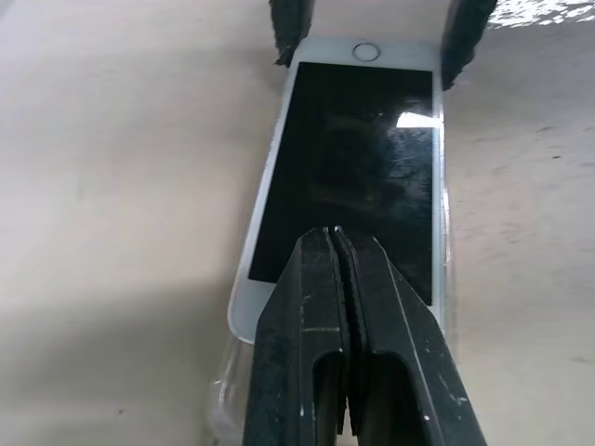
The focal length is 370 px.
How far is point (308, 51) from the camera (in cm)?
13.9
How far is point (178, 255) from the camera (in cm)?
11.4
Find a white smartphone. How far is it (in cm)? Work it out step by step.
Position in the image: (354, 160)
Opposite edges: (259, 188), (442, 193)
Size in pixels = √((442 − 259)² + (193 − 188)²) = 183 px
Real size ≈ 5.5 cm
Depth = focal length × real size / size in pixels = 370 × 5.5 / 183 = 11.1 cm
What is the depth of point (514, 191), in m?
0.119
